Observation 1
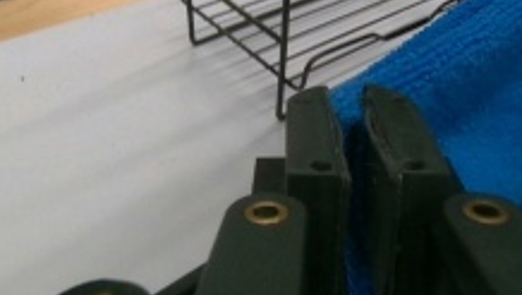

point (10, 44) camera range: 39.4 cm
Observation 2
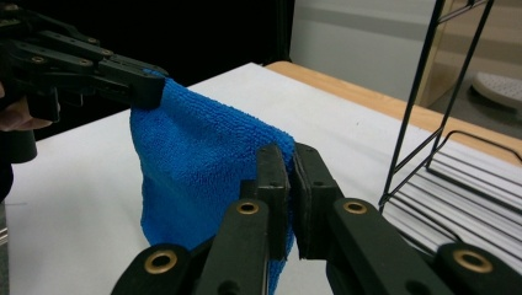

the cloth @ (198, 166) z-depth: 14.8 cm
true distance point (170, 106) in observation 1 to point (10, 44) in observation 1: 14.1 cm
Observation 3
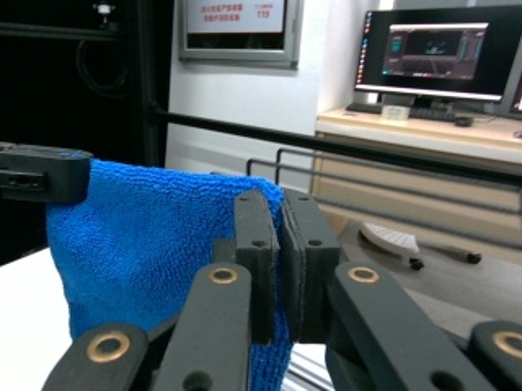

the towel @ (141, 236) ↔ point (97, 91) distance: 155.6 cm
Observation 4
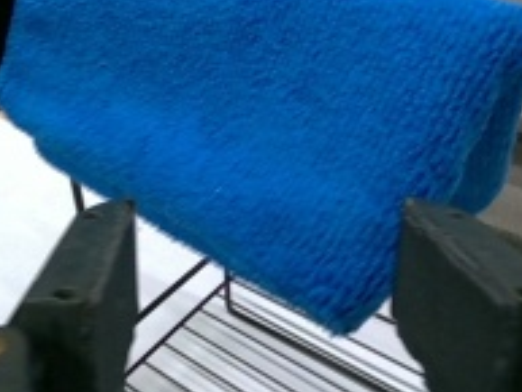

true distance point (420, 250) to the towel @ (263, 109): 7.3 cm
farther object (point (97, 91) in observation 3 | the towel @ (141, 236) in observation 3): point (97, 91) in observation 3
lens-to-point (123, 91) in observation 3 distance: 160.5 cm
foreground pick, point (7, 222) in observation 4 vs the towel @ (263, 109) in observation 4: the towel @ (263, 109) in observation 4
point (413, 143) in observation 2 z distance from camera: 36.8 cm
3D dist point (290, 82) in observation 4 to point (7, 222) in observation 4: 42.6 cm
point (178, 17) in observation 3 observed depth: 162.7 cm
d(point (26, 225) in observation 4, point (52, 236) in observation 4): 3.2 cm
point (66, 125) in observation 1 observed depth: 33.7 cm
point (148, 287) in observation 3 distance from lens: 16.1 cm
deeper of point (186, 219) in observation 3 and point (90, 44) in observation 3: point (90, 44) in observation 3
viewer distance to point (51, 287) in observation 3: 52.3 cm
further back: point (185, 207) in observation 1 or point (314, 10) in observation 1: point (314, 10) in observation 1
